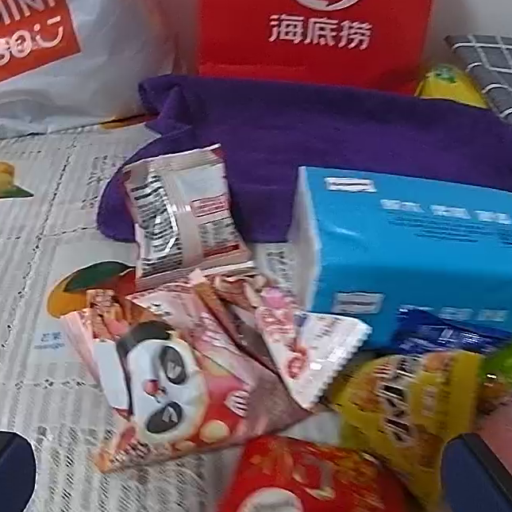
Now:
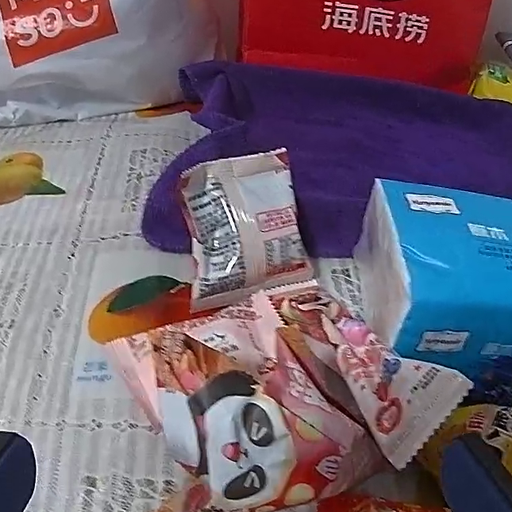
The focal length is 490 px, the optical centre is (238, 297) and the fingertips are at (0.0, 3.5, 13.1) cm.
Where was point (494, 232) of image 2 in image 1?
[408, 206]
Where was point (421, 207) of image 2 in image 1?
[338, 187]
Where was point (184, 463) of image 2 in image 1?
[118, 408]
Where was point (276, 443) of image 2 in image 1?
[189, 380]
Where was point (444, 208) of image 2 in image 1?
[361, 187]
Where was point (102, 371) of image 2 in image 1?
[57, 340]
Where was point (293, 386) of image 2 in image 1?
[205, 333]
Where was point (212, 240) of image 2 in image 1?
[153, 225]
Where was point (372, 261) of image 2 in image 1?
[298, 239]
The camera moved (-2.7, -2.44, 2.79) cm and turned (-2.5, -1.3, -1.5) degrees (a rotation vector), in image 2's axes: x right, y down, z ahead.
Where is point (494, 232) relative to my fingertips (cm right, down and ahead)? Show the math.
In image 1: (408, 206)
Lens distortion: too large to triangulate
Depth ≈ 21.0 cm
Right of the camera ≈ 12.2 cm
Down from the camera ≈ -3.1 cm
From the fingertips = (right, down, depth) − fingertips = (12.2, -3.1, 21.0) − (0.0, 3.5, 13.1) = (12.2, -6.6, 7.9) cm
If I closed now, would that point be between the fingertips? no
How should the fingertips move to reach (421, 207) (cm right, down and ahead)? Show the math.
In image 1: (338, 187)
Lens distortion: too large to triangulate
Depth ≈ 22.0 cm
Right of the camera ≈ 8.7 cm
Down from the camera ≈ -4.3 cm
From the fingertips = (right, down, depth) − fingertips = (8.7, -4.3, 22.0) − (0.0, 3.5, 13.1) = (8.7, -7.8, 8.9) cm
If I closed now, would that point be between the fingertips? no
